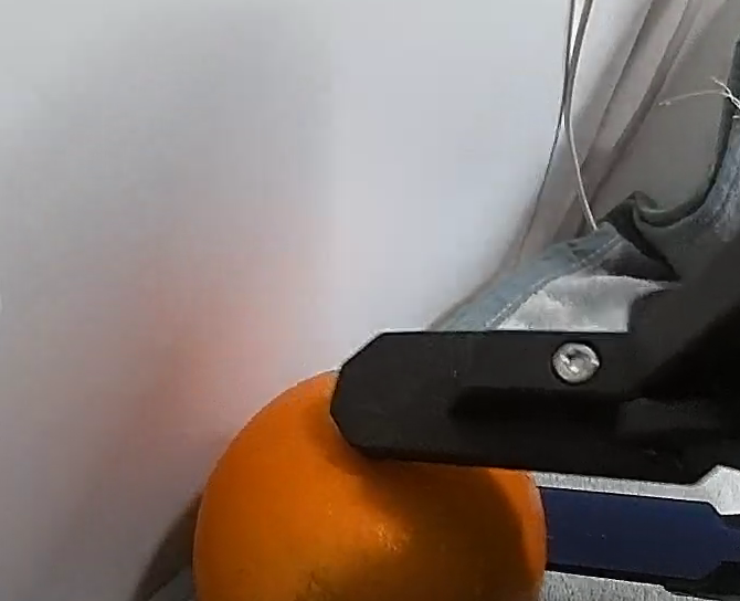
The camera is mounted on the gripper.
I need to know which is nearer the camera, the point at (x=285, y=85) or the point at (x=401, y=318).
point at (x=285, y=85)
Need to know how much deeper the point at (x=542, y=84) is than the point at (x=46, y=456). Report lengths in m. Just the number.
0.127
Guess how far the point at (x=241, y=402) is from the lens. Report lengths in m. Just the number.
0.135
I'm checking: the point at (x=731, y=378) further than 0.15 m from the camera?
No.
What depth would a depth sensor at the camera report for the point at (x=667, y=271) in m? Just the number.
0.305
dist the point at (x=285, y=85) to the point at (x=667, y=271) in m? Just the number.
0.257
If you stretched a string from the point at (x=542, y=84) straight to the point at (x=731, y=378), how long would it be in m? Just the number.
0.171
